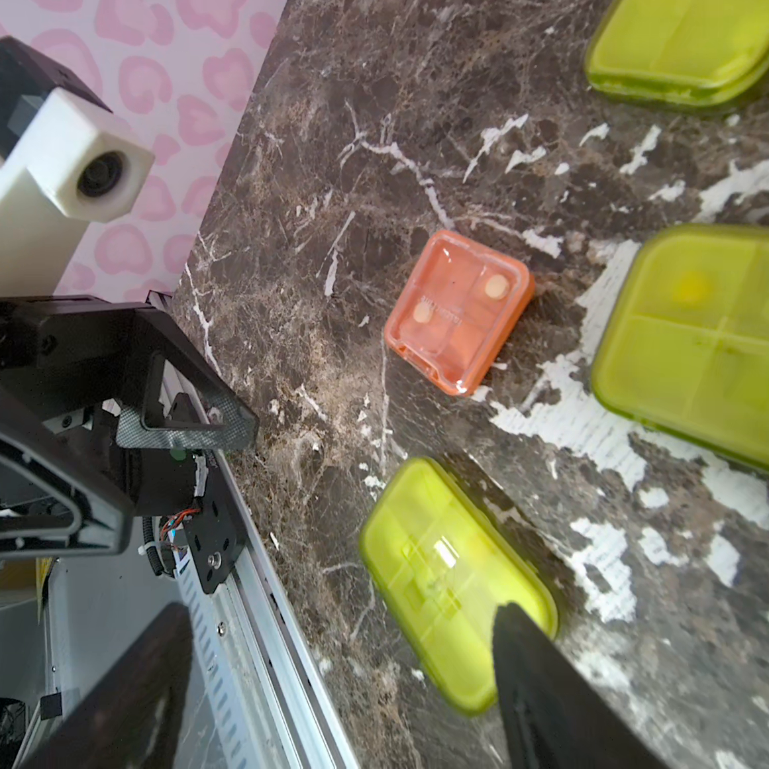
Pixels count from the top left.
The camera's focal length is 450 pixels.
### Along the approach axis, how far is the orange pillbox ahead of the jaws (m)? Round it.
0.16

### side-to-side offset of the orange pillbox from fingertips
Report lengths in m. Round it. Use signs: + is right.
0.07

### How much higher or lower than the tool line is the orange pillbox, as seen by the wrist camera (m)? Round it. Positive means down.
-0.02

